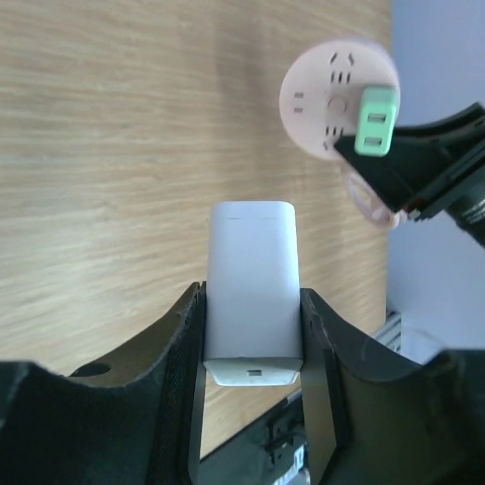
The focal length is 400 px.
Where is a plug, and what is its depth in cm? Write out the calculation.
Position in the image: (376, 121)
Endpoints: (372, 156), (381, 85)
Span in the image = √((381 − 372)² + (156 − 85)²) = 72 px
Real span ≈ 5.4 cm
Distance from the camera = focal length × real span ÷ span in the image = 400 × 5.4 ÷ 72 = 30.0 cm
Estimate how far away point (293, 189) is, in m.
0.501
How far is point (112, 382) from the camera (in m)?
0.062
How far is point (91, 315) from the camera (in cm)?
32.1
